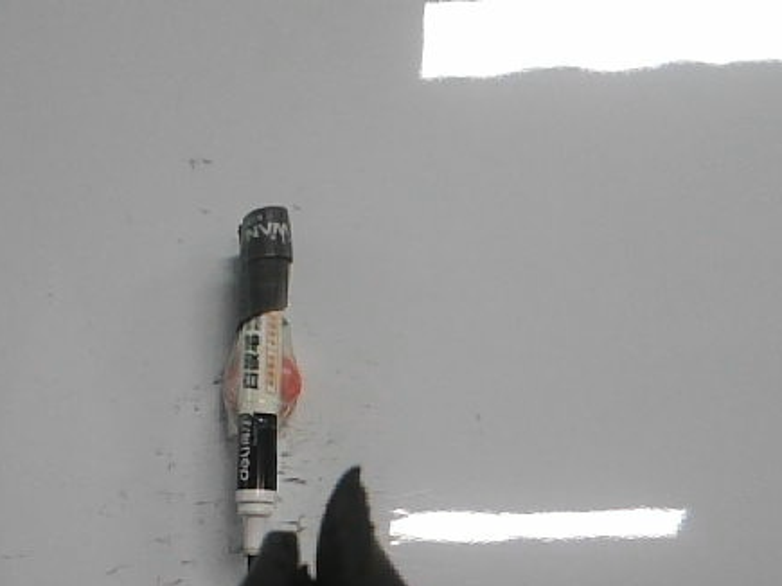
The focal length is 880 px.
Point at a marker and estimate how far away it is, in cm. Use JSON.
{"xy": [259, 381], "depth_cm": 32.2}
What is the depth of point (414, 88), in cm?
37.1
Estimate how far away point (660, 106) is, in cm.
36.9
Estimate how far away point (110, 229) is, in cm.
36.0
